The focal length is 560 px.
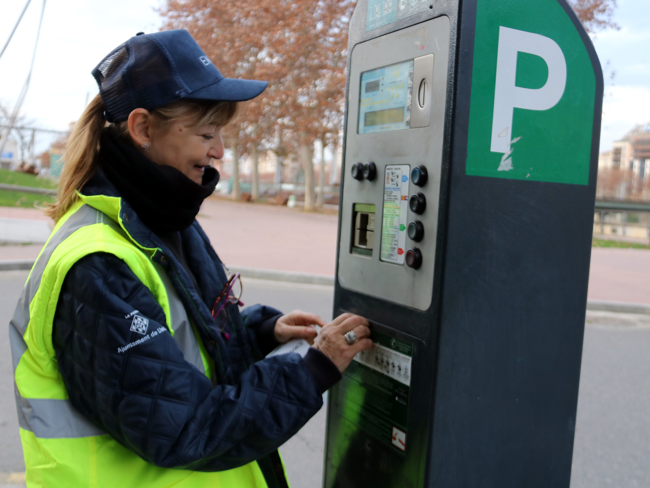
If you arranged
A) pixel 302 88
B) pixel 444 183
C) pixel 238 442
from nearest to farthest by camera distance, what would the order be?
pixel 238 442
pixel 444 183
pixel 302 88

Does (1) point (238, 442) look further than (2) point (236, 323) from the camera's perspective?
No

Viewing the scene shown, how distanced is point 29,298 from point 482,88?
45.5 inches

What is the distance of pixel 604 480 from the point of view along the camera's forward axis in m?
2.99

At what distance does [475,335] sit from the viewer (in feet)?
4.88

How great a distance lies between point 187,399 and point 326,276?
620 centimetres

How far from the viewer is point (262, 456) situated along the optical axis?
1268 mm

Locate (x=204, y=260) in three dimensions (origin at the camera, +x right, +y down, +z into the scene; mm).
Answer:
(-320, 42, 1494)

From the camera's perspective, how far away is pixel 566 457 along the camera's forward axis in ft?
5.52

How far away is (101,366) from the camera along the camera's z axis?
107cm

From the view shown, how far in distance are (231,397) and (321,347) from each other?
0.30 meters

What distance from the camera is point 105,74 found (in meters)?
1.32

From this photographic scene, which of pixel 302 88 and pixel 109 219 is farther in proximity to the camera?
pixel 302 88

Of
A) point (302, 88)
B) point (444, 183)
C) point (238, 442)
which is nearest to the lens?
point (238, 442)

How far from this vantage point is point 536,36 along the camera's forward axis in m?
1.48

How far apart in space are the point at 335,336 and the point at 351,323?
109 mm

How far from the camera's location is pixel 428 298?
147 centimetres

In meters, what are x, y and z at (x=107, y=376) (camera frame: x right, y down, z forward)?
(-0.41, 0.25, 1.07)

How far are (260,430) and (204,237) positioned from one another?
639 millimetres

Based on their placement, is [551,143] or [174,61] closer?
[174,61]

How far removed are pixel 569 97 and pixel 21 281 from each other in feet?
22.0

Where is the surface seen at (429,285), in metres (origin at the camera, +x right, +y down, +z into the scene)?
(0.27, 0.11, 1.47)

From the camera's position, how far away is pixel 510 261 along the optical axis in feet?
4.93
